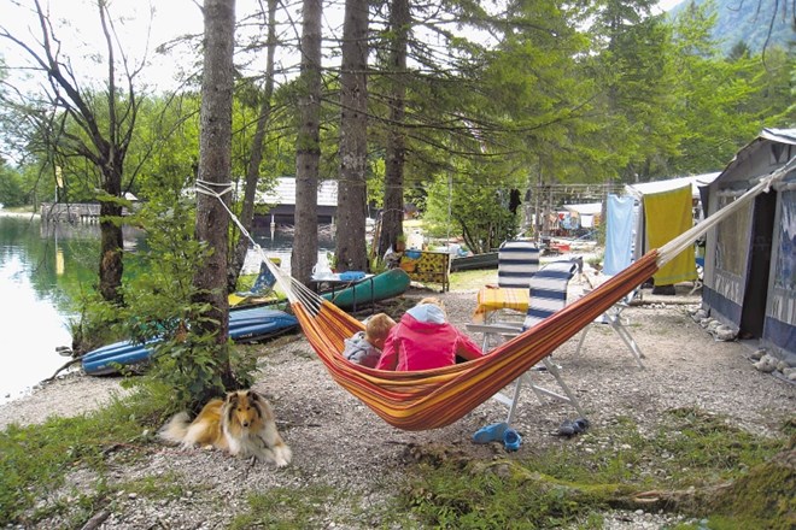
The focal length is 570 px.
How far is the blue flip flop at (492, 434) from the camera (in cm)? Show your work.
Opposite edges: (472, 435), (505, 432)
Actual size ≈ 17.6 cm
Size in the image = √((505 - 472)² + (435 - 432)²) = 33 px
Distance from the camera = focal length × actual size / size in the image = 570 × 17.6 / 33 = 304.0 cm
